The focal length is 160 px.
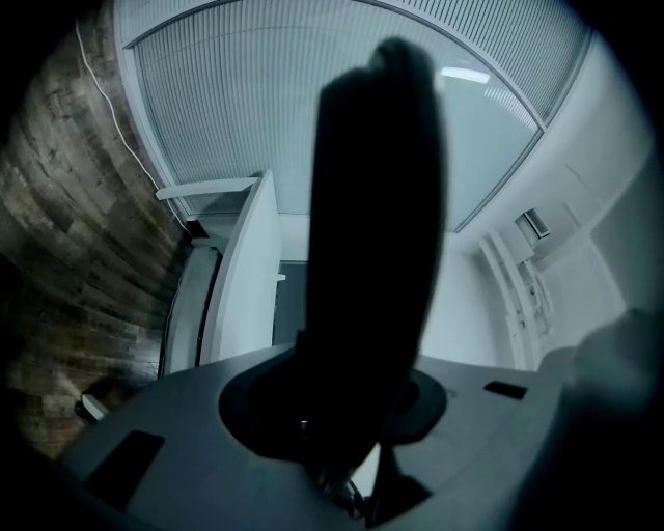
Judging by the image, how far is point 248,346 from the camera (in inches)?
18.92

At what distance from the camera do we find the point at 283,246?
128.3 centimetres

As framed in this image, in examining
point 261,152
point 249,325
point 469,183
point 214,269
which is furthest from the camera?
point 214,269

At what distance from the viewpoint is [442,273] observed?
1.35 m

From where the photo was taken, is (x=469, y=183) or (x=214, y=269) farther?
(x=214, y=269)

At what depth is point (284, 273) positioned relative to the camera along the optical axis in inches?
41.16

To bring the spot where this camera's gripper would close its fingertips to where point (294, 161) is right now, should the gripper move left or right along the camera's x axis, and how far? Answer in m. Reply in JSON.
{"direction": "left", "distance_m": 0.205}

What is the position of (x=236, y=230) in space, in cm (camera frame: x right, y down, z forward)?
(-33.9, -12.0, 49.8)

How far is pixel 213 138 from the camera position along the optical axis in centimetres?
54.3

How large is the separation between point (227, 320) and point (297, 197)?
2.635ft

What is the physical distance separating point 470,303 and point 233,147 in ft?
7.31

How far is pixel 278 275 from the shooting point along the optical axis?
3.373ft

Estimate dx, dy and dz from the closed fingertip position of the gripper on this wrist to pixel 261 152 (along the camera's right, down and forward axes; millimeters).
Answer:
(-365, -626, 553)

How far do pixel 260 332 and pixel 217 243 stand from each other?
37.27 inches

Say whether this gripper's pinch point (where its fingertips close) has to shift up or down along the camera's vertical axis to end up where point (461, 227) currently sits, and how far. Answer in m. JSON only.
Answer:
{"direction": "up", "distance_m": 0.401}

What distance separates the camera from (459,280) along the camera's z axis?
135.9 cm

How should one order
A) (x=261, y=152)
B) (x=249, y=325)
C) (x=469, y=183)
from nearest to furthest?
(x=249, y=325) < (x=261, y=152) < (x=469, y=183)

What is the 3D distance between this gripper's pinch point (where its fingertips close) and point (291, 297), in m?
0.91

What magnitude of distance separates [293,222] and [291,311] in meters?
0.61

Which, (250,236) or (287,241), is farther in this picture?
(287,241)

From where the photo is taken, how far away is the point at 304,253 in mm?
1392

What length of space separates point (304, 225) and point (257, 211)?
1.760 feet

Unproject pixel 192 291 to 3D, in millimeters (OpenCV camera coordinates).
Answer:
(-1075, 212, 966)

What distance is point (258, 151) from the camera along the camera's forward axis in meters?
0.66

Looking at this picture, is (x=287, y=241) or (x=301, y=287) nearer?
(x=301, y=287)

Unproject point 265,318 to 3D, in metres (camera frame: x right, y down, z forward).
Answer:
(-0.331, 0.271, 0.721)

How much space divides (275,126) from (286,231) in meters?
0.71
